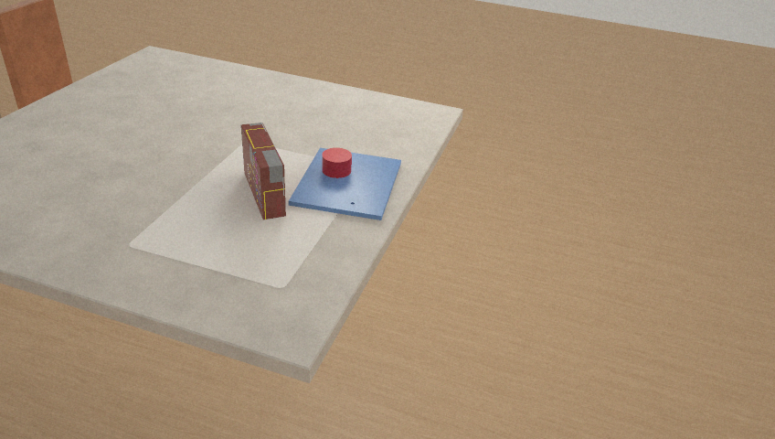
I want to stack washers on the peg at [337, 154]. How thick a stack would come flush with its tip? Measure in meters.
0.033
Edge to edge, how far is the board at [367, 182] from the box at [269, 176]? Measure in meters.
0.012
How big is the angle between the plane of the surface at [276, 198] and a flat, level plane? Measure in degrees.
90
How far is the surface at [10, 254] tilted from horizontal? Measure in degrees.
0
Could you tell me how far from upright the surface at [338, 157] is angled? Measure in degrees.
89
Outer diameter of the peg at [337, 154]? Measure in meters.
0.054
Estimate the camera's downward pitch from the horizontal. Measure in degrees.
35
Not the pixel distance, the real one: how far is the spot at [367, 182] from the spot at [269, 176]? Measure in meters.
0.206
